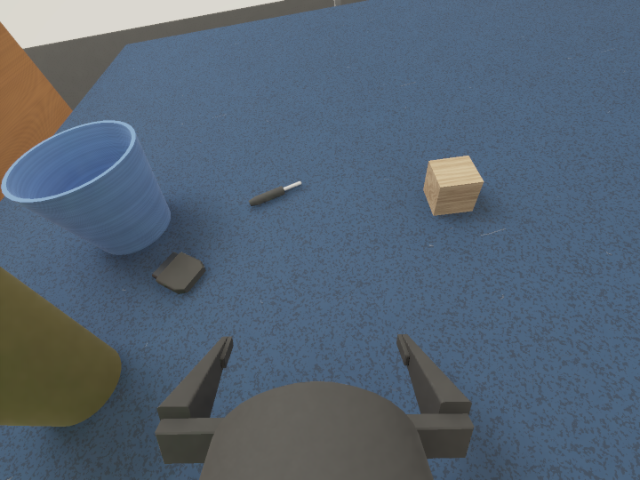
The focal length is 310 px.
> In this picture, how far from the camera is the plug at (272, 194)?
roughly 0.272 m
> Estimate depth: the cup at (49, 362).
roughly 0.146 m
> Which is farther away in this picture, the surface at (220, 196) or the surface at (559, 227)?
the surface at (220, 196)
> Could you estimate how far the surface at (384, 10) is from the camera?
roughly 0.540 m
